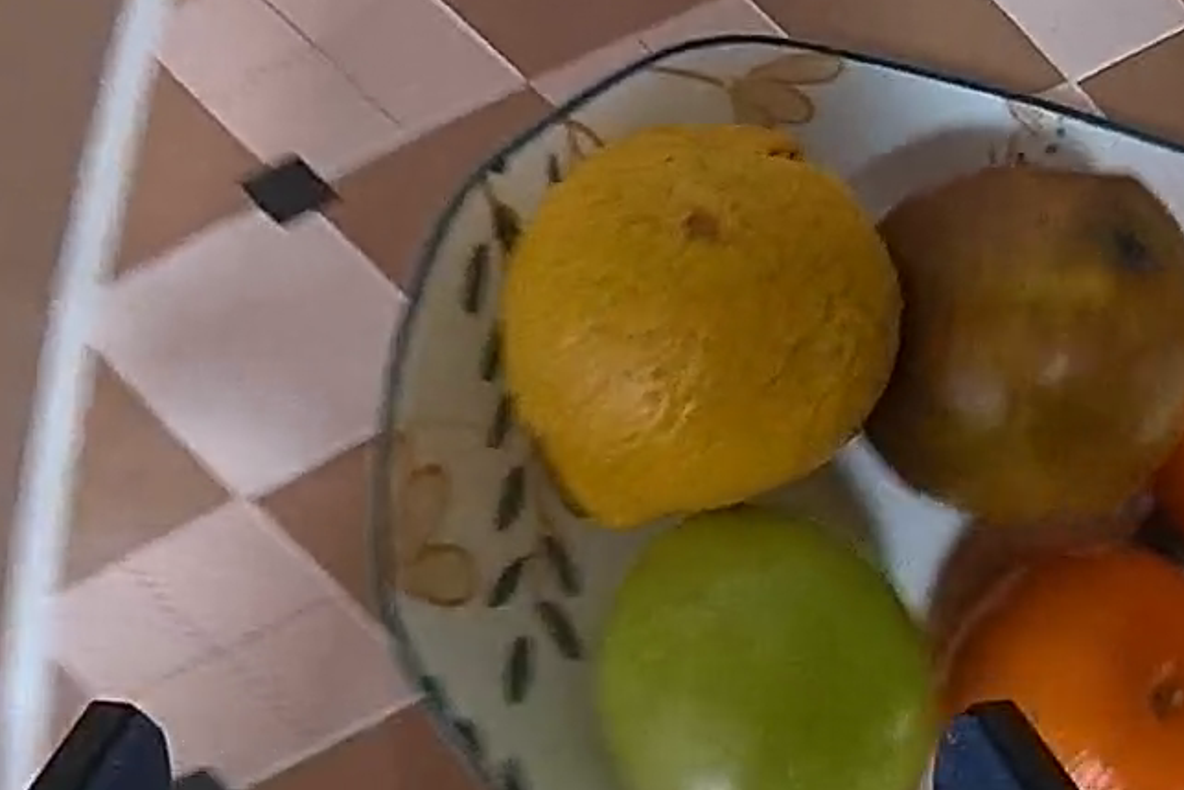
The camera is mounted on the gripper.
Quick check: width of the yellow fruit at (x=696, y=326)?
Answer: 2.3 in.
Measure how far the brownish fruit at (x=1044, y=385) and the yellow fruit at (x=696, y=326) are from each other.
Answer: 2.2 in.
